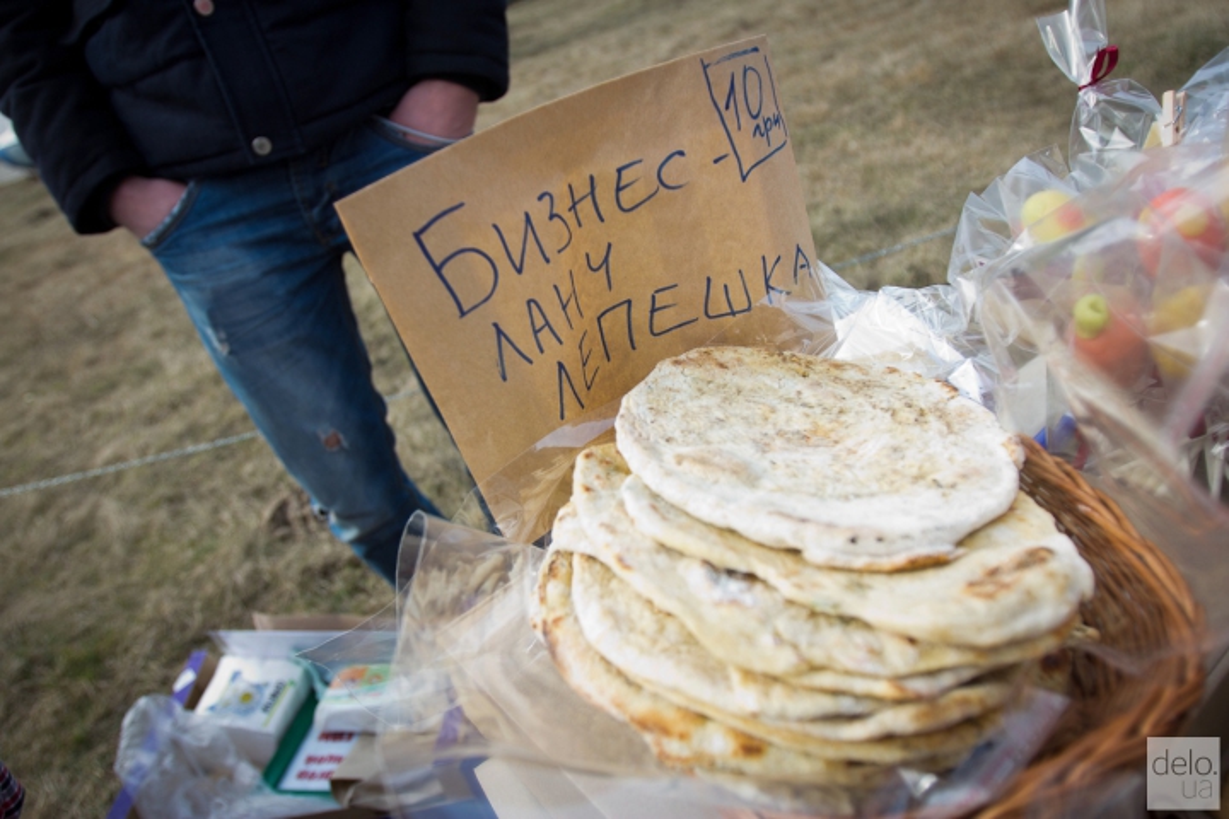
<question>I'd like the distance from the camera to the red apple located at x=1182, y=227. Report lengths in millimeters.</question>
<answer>519 millimeters</answer>
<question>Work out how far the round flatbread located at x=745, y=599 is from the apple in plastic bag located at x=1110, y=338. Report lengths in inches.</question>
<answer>10.2 inches</answer>
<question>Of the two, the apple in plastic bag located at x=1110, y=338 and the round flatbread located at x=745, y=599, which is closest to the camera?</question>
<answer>the round flatbread</answer>
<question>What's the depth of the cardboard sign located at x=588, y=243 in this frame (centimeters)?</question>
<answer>63.7 centimeters</answer>
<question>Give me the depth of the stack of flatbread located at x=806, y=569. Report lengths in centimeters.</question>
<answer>46.3 centimeters</answer>
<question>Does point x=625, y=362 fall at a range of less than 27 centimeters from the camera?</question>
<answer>no</answer>
